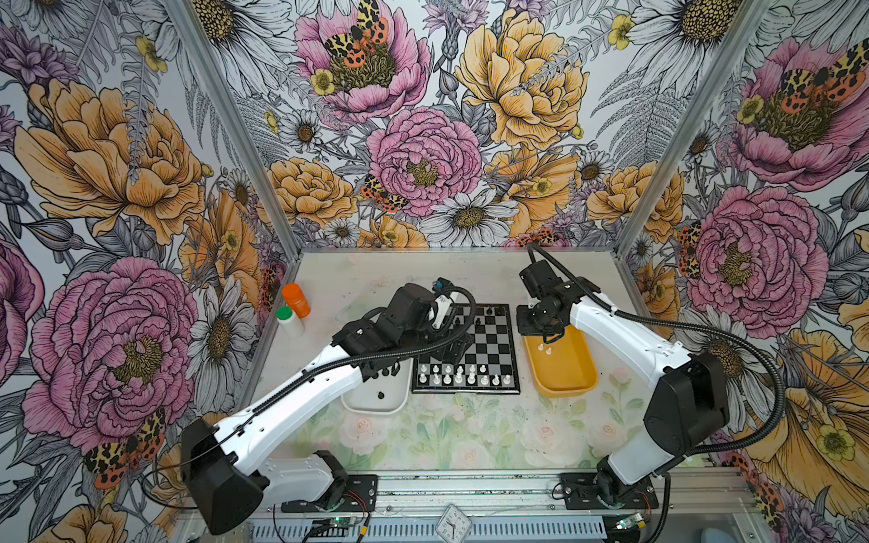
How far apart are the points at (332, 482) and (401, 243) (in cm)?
82.3
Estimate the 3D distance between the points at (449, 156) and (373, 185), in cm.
25.9
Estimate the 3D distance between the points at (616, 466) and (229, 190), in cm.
110.3
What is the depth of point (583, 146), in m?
0.998
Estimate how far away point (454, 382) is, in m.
0.904
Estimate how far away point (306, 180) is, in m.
1.074
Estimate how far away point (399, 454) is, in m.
0.805
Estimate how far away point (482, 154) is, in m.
1.015
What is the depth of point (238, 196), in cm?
95.5
